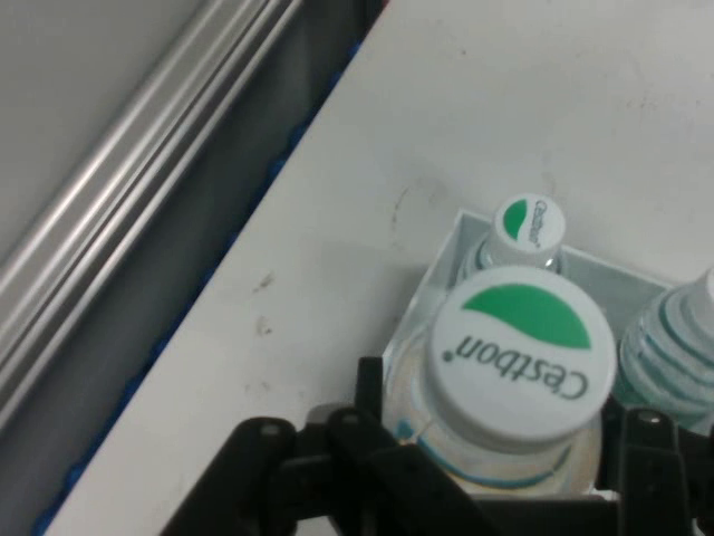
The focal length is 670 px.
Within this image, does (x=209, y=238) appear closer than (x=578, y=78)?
No

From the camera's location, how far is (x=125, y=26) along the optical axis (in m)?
0.60

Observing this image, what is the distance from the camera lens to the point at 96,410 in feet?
2.17

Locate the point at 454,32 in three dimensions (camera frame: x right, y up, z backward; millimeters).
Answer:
(85, 206, -595)

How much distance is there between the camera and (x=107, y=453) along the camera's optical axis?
0.47 meters

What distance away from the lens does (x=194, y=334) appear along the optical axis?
499mm

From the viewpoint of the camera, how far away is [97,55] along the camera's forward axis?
0.58 meters

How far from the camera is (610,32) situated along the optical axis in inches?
22.68

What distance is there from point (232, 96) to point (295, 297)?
0.28 metres

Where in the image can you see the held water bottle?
(515, 370)

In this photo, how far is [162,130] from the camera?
63.9 centimetres

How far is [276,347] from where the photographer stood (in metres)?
0.49

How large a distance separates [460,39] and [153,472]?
428mm

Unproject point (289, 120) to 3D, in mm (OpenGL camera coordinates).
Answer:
(-84, 182, -833)

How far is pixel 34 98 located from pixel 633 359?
47.7 cm

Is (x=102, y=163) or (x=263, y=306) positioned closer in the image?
(x=263, y=306)

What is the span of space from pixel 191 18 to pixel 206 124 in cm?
10.1

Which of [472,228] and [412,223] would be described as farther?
[412,223]
